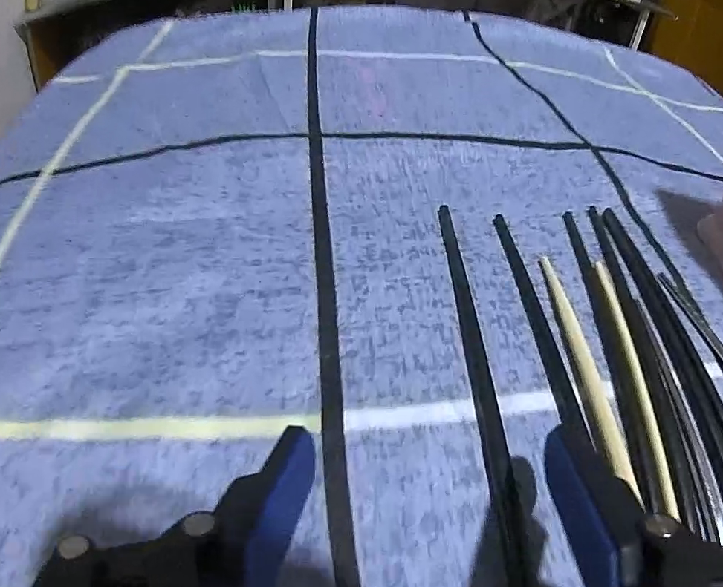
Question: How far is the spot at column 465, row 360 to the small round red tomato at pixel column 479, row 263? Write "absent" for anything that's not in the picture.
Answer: absent

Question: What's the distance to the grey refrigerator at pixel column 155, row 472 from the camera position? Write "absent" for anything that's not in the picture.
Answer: absent

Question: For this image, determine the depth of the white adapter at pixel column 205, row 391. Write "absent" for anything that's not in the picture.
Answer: absent

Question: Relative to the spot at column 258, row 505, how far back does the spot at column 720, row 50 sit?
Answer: Approximately 101.1 centimeters.

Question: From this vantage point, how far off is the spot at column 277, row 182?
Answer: Maybe 20.9 centimeters.

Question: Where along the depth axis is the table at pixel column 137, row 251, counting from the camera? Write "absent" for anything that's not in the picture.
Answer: 17.6 centimeters or so.

